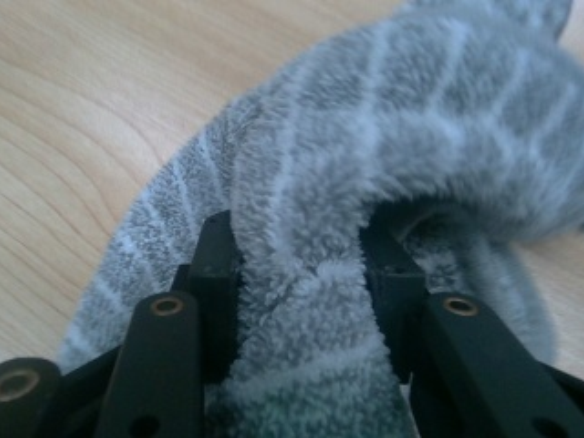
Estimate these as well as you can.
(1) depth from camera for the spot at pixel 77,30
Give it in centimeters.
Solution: Maybe 16.4cm.
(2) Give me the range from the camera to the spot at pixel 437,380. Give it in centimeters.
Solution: The camera is 6.5cm from the spot at pixel 437,380.
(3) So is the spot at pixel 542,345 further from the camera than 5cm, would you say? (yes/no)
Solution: yes
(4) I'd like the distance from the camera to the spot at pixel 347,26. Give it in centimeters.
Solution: The camera is 16.8cm from the spot at pixel 347,26.
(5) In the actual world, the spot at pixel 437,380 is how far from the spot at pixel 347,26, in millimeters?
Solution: It comes to 148mm.
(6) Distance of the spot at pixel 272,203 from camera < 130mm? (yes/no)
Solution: yes
